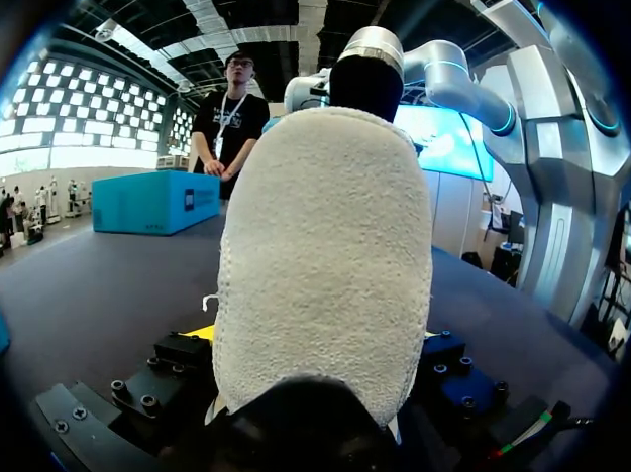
Along the camera's viewing axis, the point at (x=159, y=211) is 36.9 cm out.
Looking at the point at (x=177, y=177) and the point at (x=146, y=263), what sits nearer the lens is the point at (x=146, y=263).
From the camera's viewpoint, the farther of the point at (x=155, y=102) and the point at (x=445, y=186) is the point at (x=155, y=102).
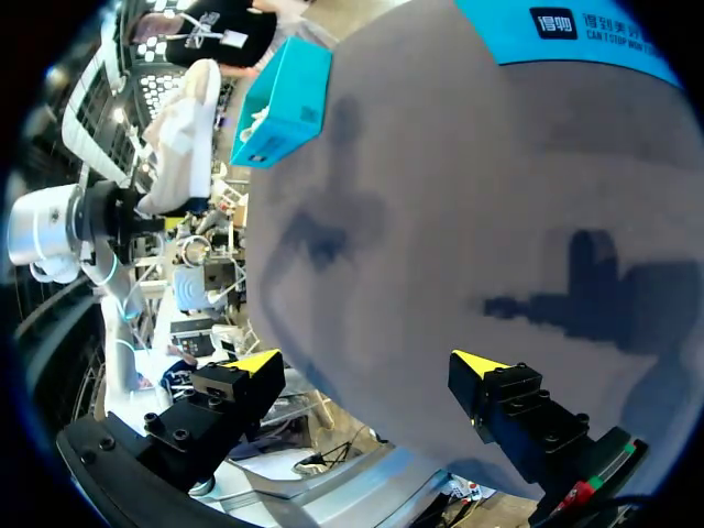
Along the camera's viewing axis, the point at (x=496, y=397) is 6.4 cm out.
Looking at the point at (x=439, y=303) and the point at (x=260, y=443), what sits nearer the lens is the point at (x=439, y=303).
From the camera's viewpoint, the farther of the point at (x=394, y=129) and the point at (x=452, y=89) is the point at (x=394, y=129).
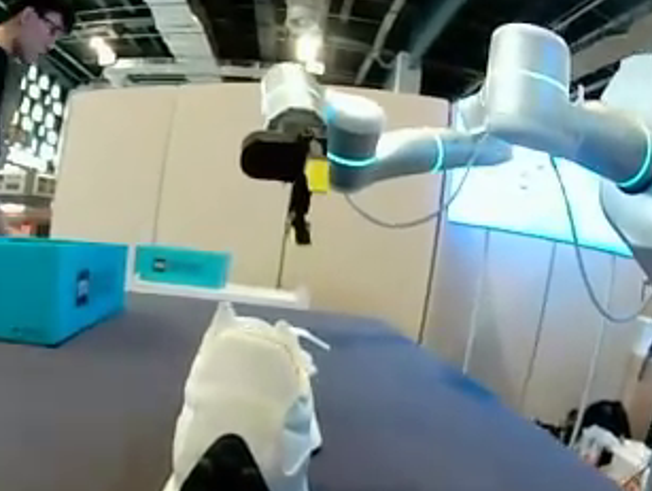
Along the camera's viewing axis, the point at (x=340, y=379) is 58.8 cm out.
Looking at the point at (x=234, y=394) and the point at (x=119, y=236), what sits nearer the lens is the point at (x=234, y=394).
From the camera's viewpoint, the farther of the point at (x=285, y=407) and the point at (x=604, y=128) is the point at (x=604, y=128).
